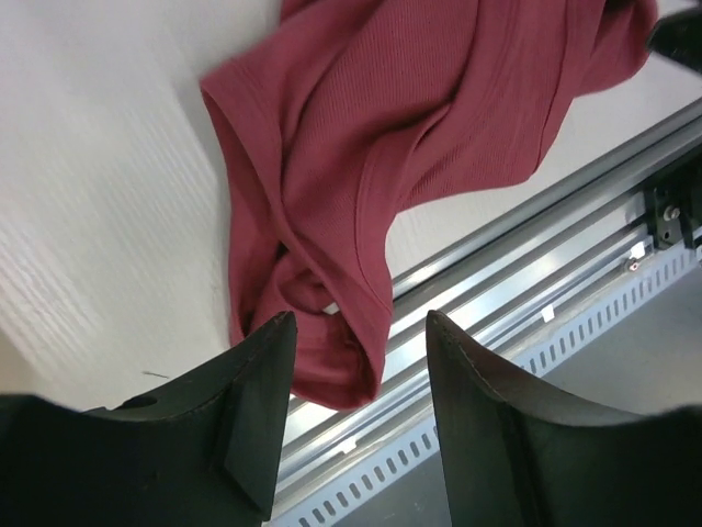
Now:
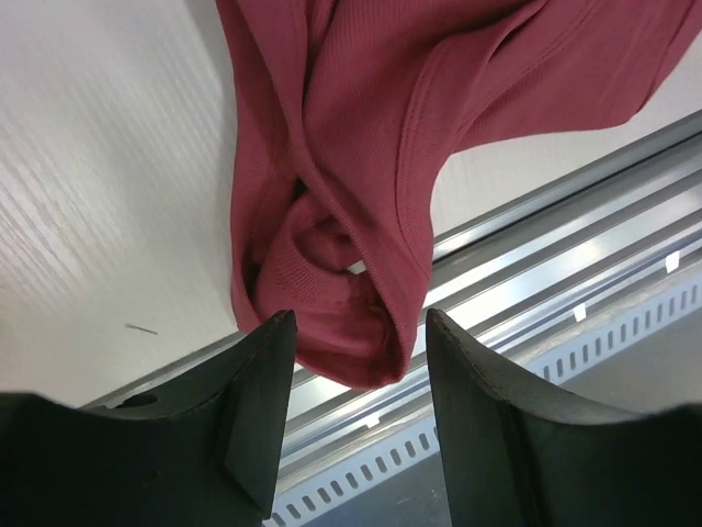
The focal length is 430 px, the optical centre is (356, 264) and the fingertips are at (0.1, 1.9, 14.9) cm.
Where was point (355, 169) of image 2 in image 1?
[324, 232]
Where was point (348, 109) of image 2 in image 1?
[315, 189]
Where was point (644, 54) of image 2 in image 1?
[528, 133]
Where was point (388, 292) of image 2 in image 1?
[358, 326]
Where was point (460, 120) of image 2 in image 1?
[399, 191]
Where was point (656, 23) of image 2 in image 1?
[531, 115]
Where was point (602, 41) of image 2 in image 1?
[497, 125]
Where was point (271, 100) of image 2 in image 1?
[256, 186]
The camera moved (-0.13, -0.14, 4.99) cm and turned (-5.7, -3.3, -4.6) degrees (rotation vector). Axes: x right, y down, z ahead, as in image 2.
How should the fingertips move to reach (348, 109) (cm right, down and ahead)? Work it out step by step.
Match in image 1: (315, 189)
Lens distortion: small
With the camera's turn undone = (315, 189) rotated by (5.7, 3.3, 4.6) degrees = (347, 142)
Parallax in y = 142 − 109 = 33 px
Pixels from centre = 142 − 264 = -122 px
Depth = (focal length × move down − pixels from centre × move ahead) / parallax = (430 × (-0.14) − (-122) × 4.99) / 33 = (-60.2 − (-608.78)) / 33 = 548.58 / 33 = 16.6 cm
Right of the camera = (x − centre x) × depth / focal length = (348 − 356) × 16.6 / 430 = -0.3 cm
Down from the camera = (y − centre y) × depth / focal length = (109 − 264) × 16.6 / 430 = -6.0 cm
Offset = (right, down, depth) − fingertips = (-0.3, -6.0, 16.6) − (0.1, 1.9, 14.9) = (-0.4, -7.9, 1.7) cm
Between the fingers? no
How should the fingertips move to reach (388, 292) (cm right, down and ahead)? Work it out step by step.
Match in image 1: (358, 326)
Lens distortion: small, but the parallax is too slight for a reliable depth
Estimated depth ≈ 19.5 cm
Right of the camera = (x − centre x) × depth / focal length = (388 − 356) × 19.5 / 430 = 1.5 cm
Down from the camera = (y − centre y) × depth / focal length = (292 − 264) × 19.5 / 430 = 1.3 cm
Offset = (right, down, depth) − fingertips = (1.5, 1.3, 19.5) − (0.1, 1.9, 14.9) = (1.4, -0.6, 4.6) cm
Between the fingers? no
